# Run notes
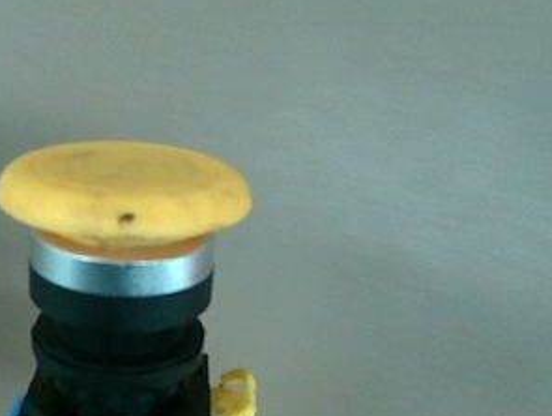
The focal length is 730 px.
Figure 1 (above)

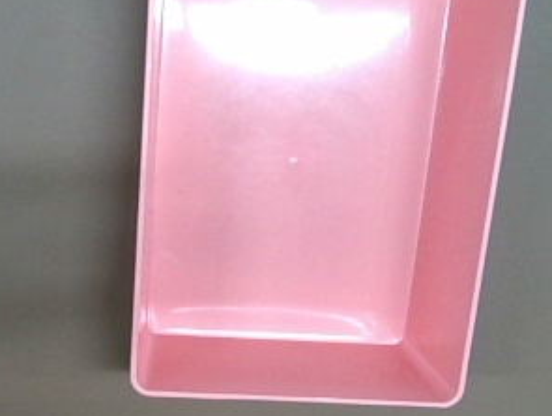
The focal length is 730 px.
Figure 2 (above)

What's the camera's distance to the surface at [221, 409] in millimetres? 623
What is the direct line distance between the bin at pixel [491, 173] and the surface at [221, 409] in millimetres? 293
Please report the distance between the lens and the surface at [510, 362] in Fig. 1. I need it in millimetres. 295
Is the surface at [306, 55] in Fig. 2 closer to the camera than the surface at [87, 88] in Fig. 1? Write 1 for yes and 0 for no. 0
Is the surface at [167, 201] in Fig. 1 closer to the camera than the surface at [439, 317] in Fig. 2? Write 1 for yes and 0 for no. 1
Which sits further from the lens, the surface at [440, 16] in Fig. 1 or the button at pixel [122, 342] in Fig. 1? surface at [440, 16] in Fig. 1
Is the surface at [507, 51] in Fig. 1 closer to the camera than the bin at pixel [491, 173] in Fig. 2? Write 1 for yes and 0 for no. 1
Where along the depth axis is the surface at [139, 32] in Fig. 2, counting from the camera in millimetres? 553
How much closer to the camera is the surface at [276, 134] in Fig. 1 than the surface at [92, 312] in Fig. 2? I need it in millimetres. 313
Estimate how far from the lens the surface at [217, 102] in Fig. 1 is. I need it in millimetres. 270
